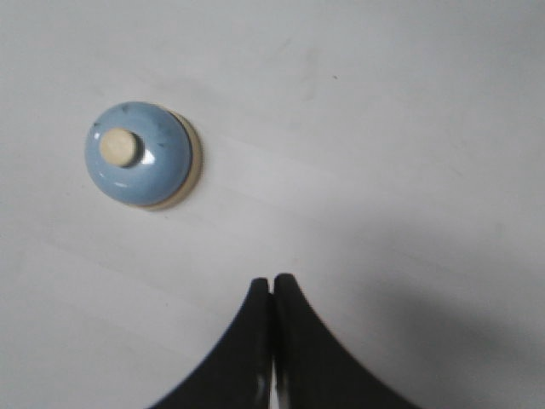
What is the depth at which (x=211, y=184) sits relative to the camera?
26.0 centimetres

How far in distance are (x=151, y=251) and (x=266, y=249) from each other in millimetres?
73

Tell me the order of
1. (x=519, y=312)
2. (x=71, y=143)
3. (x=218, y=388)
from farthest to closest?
(x=71, y=143) → (x=519, y=312) → (x=218, y=388)

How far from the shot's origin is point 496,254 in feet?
0.798

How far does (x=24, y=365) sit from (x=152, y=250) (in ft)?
0.360

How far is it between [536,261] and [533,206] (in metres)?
0.031

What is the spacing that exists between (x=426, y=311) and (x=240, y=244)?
0.379 feet

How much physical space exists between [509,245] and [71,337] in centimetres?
26.9

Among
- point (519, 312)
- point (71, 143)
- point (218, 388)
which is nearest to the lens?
point (218, 388)

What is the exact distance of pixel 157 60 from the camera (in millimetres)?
267

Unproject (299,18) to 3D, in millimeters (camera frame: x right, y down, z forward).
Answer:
(18, -108, 259)

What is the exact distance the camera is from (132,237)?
0.864 ft

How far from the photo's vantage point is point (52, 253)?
0.268m

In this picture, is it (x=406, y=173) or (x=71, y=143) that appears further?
(x=71, y=143)

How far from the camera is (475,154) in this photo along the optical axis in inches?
9.69

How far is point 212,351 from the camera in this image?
78 mm

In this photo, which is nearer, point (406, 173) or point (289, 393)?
point (289, 393)

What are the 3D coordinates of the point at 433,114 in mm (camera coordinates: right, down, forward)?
(97, -47, 249)

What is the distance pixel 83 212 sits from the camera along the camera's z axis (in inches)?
10.53

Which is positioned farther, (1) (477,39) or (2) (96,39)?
(2) (96,39)

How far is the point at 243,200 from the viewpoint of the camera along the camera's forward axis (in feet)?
0.846

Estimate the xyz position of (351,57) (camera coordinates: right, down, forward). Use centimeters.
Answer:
(4.9, -8.3, 25.5)

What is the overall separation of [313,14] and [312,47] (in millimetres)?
20
